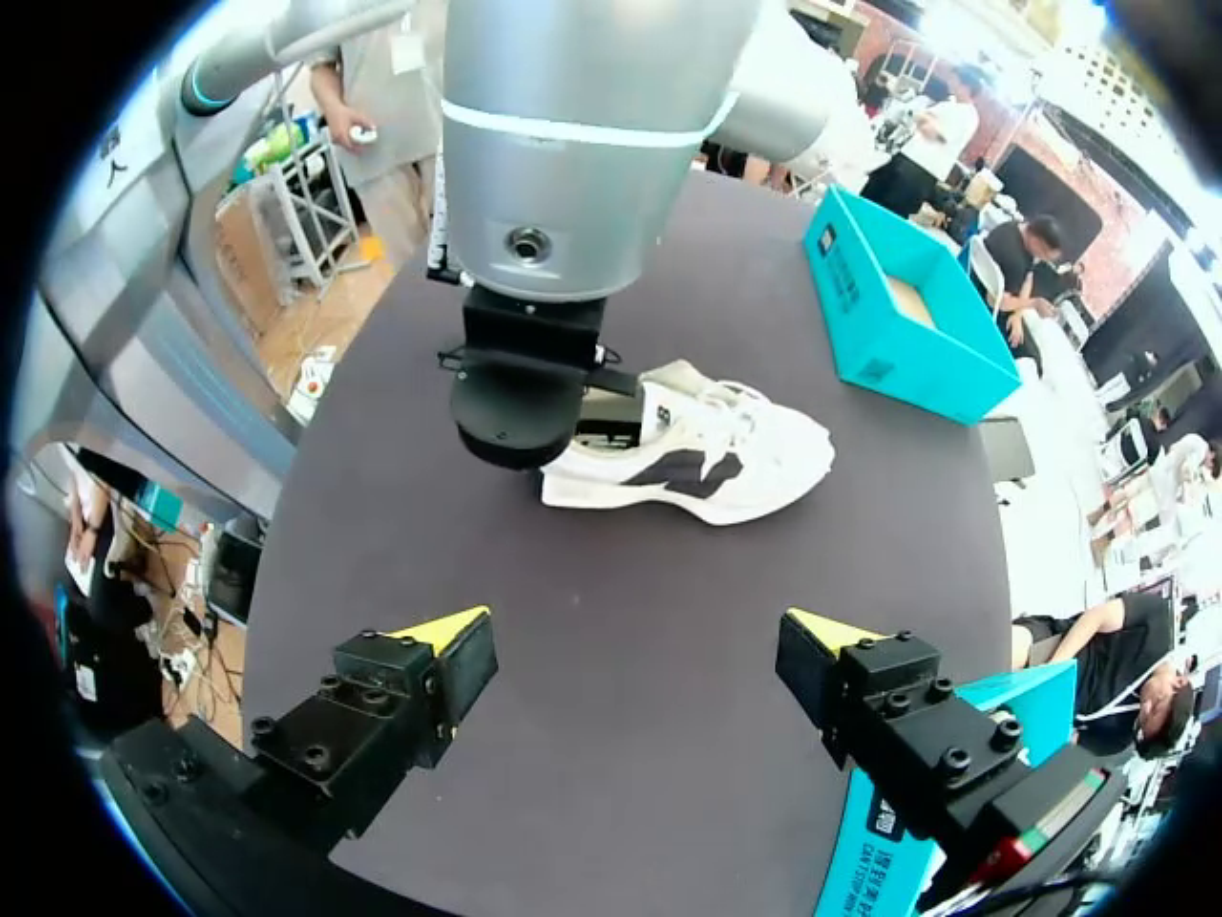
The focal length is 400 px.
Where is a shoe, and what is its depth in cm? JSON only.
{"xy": [707, 447], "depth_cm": 31.7}
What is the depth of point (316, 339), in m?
1.252
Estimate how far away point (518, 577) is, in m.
0.329
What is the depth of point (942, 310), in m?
0.580
